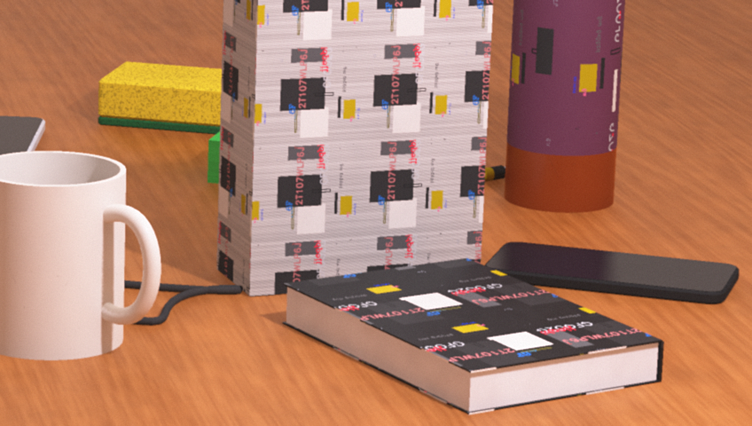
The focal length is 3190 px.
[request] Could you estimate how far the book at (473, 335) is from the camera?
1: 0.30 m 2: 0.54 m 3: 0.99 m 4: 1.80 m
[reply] 4
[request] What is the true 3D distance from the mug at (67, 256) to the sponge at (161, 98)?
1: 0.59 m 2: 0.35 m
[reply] 1
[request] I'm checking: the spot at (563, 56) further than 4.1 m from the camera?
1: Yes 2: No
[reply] 2
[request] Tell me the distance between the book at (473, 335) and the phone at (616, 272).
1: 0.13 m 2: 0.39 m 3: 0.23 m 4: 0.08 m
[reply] 3
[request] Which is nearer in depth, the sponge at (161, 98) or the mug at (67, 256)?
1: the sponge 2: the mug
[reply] 2
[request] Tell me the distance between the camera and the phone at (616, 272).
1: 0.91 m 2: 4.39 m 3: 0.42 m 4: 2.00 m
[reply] 4
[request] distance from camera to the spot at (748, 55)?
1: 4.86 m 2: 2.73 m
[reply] 2
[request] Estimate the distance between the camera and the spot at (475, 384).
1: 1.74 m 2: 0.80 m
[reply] 1
